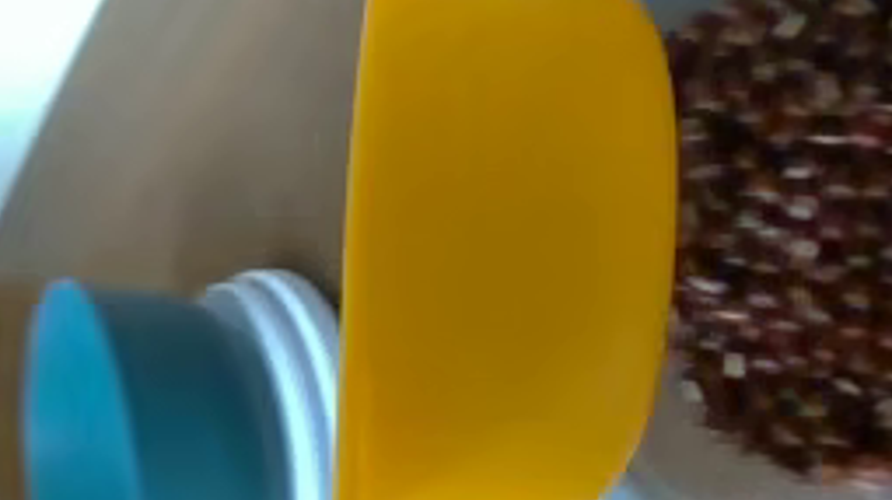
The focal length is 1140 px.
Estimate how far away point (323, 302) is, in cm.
45.7
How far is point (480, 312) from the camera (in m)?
0.104
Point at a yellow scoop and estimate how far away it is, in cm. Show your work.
Pixel: (508, 222)
Opposite edges: (345, 286), (667, 306)
Size in pixels = sqrt((667 - 345)**2 + (306 - 286)**2) = 323 px
Physical size ~ 3.2 cm
Distance from the camera = focal length * physical size / size in pixels = 1140 * 3.2 / 323 = 11.3 cm
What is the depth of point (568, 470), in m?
0.108
